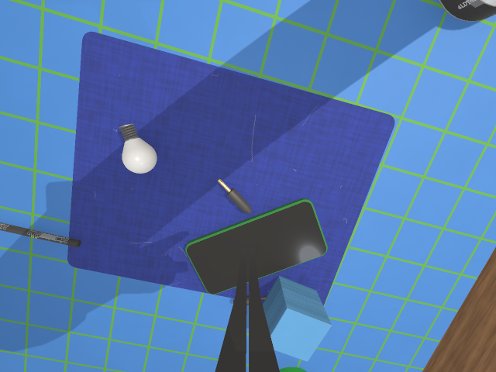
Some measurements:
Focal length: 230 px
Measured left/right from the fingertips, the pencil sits 9.1 inches to the left.
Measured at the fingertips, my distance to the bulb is 5.6 inches.
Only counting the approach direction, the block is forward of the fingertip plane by 2.3 inches.
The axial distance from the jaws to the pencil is 3.8 inches.
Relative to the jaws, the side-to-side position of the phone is 1.0 inches to the right.
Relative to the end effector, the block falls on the right.
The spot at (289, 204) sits 4.6 inches from the gripper's fingertips.
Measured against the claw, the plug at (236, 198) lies left.
